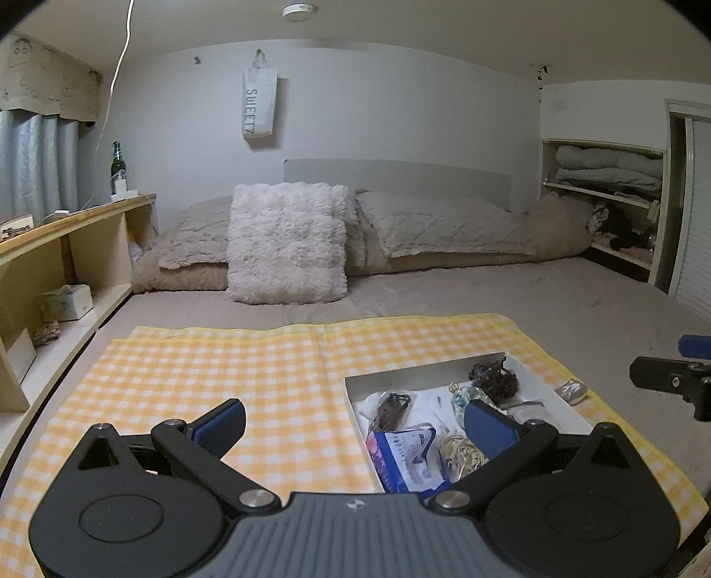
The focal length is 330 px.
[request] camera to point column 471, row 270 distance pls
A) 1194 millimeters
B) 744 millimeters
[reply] A
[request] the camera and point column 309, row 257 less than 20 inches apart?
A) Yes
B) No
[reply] B
